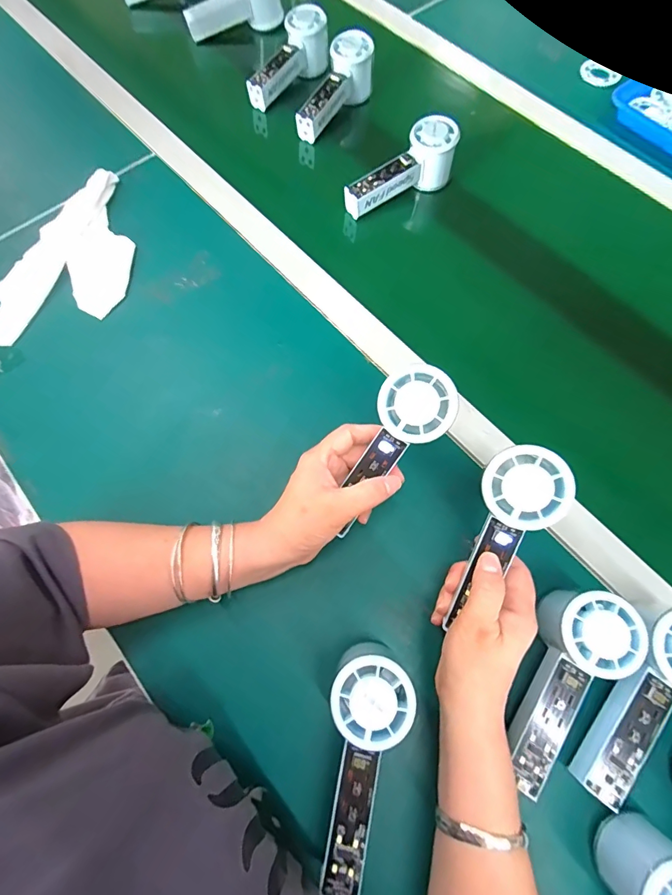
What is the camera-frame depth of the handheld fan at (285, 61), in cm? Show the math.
Opposite edges: (324, 11), (262, 112)
Physical size parallel to the image plane ≈ 17.1 cm
Size in pixels = √((324 - 262)² + (112 - 11)²) = 119 px
Focal length ≈ 410 px
Distance from the camera = focal length · physical size / size in pixels = 410 · 17.1 / 119 = 58.9 cm
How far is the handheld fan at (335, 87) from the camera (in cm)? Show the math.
Opposite edges: (366, 32), (310, 144)
Physical size parallel to the image plane ≈ 17.4 cm
Size in pixels = √((366 - 310)² + (144 - 32)²) = 125 px
Distance from the camera = focal length · physical size / size in pixels = 410 · 17.4 / 125 = 57.1 cm
